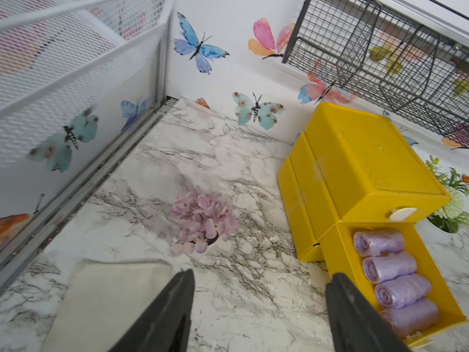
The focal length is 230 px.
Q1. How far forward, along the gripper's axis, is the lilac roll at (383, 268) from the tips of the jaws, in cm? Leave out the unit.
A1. 19.0

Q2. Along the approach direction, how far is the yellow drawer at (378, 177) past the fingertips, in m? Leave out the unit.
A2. 0.220

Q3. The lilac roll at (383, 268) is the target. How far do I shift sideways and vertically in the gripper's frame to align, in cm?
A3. 20.4 right and 24.1 down

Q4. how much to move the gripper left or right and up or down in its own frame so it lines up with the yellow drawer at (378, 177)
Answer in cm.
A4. 17.6 right and 9.6 down

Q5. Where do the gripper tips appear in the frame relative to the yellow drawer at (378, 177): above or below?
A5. below

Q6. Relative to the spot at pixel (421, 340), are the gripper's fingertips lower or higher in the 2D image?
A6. higher

